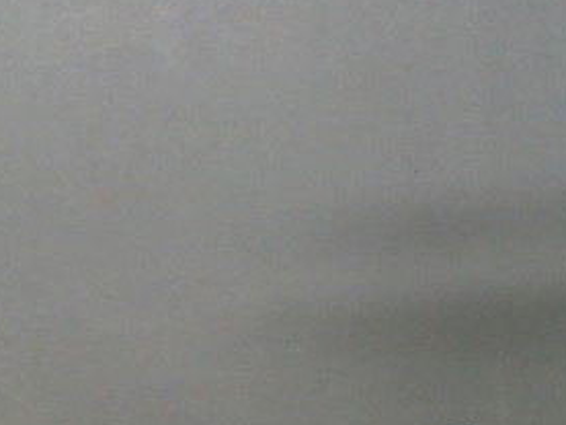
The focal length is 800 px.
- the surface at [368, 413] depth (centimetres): 59.8
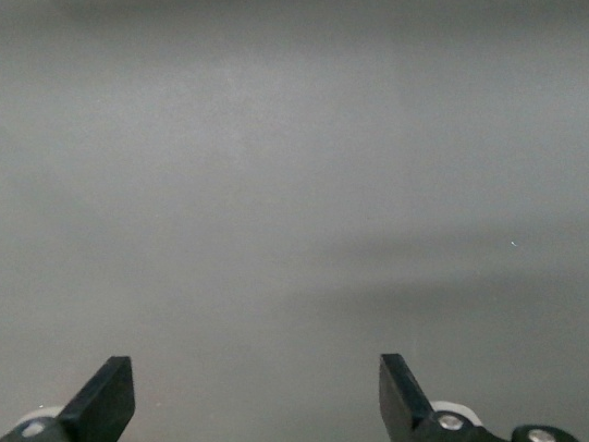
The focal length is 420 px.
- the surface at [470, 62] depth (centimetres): 52.4
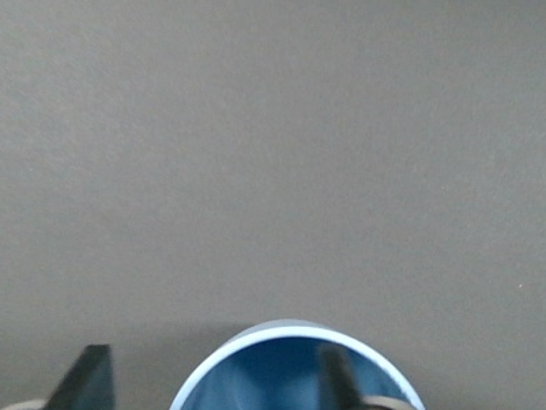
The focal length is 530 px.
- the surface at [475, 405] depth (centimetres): 25.7
